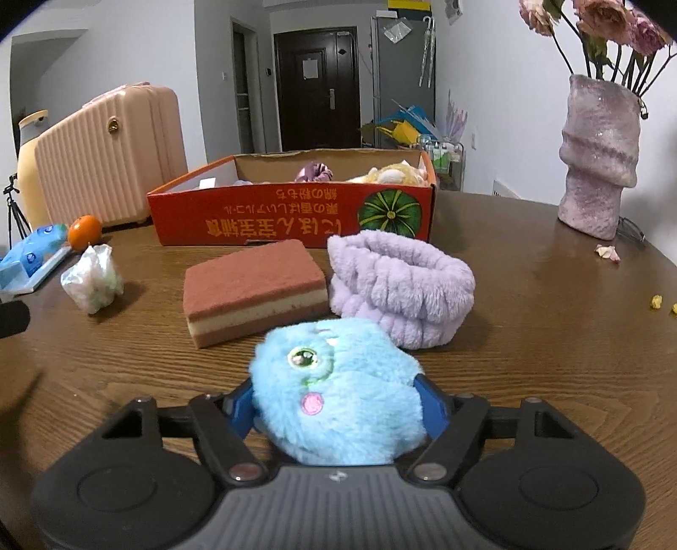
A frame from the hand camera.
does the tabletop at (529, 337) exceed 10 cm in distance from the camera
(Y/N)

Y.

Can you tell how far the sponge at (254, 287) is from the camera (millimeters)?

About 206 mm.

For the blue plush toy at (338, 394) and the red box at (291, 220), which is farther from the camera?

The red box.

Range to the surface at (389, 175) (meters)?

About 0.276 m.

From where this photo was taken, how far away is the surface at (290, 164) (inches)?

About 19.2 in.

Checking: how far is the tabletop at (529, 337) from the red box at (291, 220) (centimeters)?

About 23.9 cm.

